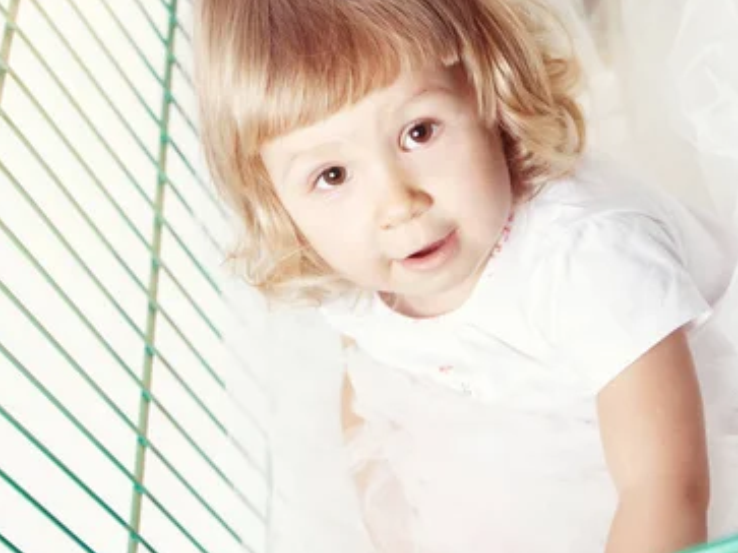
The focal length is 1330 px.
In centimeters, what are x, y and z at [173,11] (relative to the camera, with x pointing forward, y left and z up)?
(144, 21, 29)

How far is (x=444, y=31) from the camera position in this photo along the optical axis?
906 mm

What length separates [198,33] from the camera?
3.20ft

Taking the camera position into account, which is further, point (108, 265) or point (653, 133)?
point (108, 265)

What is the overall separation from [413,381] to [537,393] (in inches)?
5.8

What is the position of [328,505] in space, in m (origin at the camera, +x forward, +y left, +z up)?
(1.26, 0.04, -0.21)

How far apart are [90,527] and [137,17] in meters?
0.63

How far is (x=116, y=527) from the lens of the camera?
1470 mm

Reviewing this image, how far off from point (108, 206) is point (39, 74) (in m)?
0.19

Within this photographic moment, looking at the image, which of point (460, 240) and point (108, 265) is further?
point (108, 265)

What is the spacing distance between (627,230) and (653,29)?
0.37m

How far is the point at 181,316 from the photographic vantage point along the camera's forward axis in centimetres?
157

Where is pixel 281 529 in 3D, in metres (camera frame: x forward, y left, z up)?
(1.24, 0.08, -0.23)

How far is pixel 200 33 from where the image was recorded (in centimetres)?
97

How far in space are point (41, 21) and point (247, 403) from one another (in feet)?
2.10

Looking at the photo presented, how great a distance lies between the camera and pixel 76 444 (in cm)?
153

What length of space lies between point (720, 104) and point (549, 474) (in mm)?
355

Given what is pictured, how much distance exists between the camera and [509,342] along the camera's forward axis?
3.41 feet

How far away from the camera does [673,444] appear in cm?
92

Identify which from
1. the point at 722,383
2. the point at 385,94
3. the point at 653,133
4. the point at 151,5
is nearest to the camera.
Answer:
the point at 385,94

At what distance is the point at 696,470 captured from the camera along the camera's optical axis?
0.92 meters

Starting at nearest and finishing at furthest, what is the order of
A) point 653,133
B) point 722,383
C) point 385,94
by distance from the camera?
point 385,94, point 722,383, point 653,133
